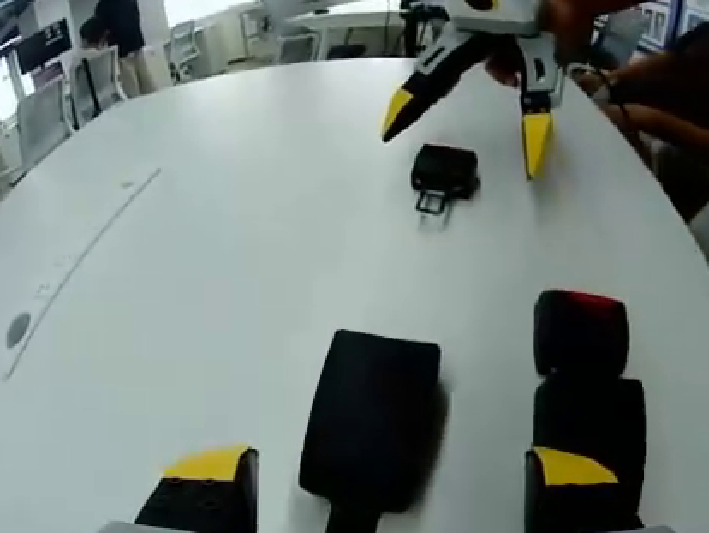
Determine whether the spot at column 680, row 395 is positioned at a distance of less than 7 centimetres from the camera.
no
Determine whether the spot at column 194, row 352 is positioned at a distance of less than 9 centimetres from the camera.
no
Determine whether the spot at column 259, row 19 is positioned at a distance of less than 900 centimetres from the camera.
yes
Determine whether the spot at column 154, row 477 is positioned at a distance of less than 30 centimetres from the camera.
yes
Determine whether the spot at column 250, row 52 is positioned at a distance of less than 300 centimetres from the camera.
no
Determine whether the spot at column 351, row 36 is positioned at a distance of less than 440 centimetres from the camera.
yes
